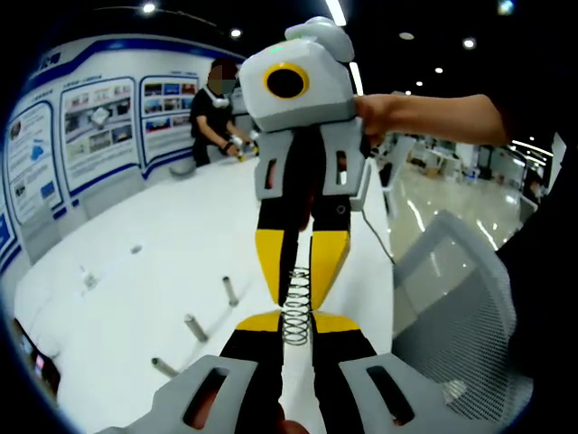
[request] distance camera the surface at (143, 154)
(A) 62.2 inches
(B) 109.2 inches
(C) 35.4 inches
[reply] A
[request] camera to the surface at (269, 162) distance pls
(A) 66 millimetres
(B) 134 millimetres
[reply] B
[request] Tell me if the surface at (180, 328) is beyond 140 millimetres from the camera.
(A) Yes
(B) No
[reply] A
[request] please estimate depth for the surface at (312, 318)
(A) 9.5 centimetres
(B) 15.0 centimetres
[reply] A
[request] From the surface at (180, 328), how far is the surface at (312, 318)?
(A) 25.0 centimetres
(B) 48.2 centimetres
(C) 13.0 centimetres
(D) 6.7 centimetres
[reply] A
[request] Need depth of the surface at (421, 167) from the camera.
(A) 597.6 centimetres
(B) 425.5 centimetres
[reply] B
